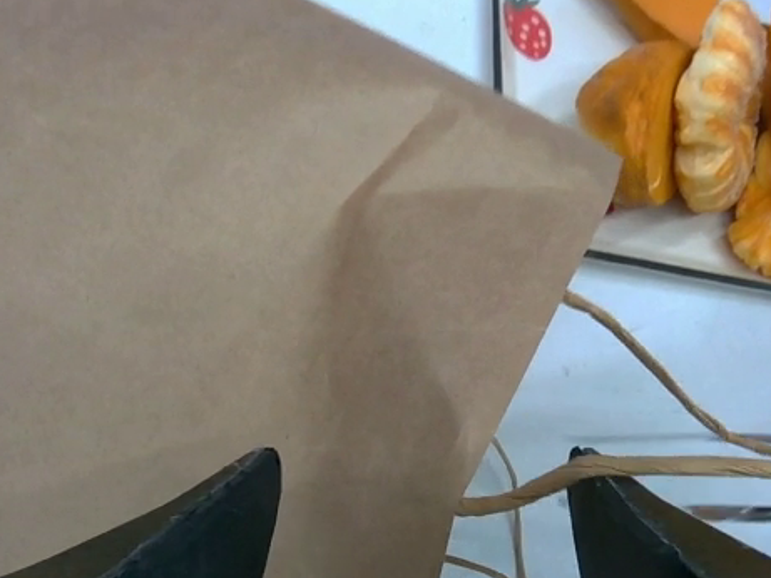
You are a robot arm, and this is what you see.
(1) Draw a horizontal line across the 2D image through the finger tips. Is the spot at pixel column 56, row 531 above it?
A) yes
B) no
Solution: B)
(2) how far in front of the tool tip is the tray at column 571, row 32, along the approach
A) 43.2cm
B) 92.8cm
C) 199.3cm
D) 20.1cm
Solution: A)
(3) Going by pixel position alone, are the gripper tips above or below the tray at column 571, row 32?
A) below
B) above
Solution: A)
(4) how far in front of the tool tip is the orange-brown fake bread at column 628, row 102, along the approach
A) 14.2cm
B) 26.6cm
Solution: B)
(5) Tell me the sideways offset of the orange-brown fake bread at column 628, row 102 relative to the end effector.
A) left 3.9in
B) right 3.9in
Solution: B)
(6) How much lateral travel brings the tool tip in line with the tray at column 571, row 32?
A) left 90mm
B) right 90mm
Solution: B)
